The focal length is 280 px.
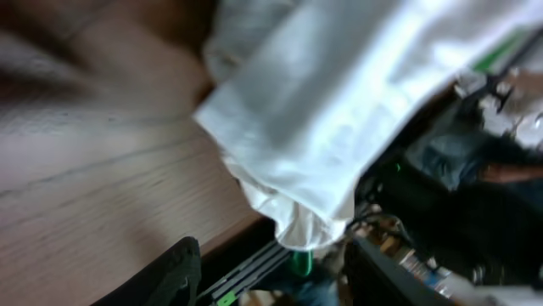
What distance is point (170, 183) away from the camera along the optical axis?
15.0 centimetres

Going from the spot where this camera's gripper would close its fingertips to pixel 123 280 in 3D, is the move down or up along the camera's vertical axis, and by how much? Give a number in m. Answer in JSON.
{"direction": "down", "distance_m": 0.045}

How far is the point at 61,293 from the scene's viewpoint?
0.142 m

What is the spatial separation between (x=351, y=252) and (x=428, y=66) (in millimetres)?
115

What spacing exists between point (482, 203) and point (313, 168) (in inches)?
9.02

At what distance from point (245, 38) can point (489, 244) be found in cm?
27.2

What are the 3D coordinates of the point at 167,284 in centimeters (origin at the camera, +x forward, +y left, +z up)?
(6.8, 2.6, -3.2)

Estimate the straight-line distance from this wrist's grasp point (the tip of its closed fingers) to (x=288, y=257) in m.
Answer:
0.197

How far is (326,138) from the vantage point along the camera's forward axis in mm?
117

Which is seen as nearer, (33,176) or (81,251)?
(33,176)

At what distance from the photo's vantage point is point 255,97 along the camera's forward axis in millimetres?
106

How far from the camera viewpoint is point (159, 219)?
160 mm

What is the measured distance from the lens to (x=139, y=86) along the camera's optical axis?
0.363ft

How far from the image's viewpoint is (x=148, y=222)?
0.511ft

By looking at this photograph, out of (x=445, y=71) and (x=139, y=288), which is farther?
(x=445, y=71)

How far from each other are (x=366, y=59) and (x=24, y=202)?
14.8cm

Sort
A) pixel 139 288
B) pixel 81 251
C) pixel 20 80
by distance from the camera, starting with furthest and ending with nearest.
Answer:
pixel 81 251
pixel 20 80
pixel 139 288

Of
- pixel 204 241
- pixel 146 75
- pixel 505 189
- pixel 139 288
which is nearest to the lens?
pixel 139 288

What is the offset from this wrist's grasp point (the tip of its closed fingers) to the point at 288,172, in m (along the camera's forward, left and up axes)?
(0.018, -0.007, 0.026)

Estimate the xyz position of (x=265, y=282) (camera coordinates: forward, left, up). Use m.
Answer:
(0.275, 0.007, -0.129)

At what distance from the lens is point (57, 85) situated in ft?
0.302

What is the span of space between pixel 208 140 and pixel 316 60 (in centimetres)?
7.3

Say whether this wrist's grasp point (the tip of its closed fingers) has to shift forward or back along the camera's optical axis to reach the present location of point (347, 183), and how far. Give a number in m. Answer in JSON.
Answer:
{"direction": "forward", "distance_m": 0.044}

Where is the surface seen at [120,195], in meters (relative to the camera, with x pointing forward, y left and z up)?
(0.133, 0.074, -0.020)

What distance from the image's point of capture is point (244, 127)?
10.7 centimetres

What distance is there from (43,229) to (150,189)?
4.6cm
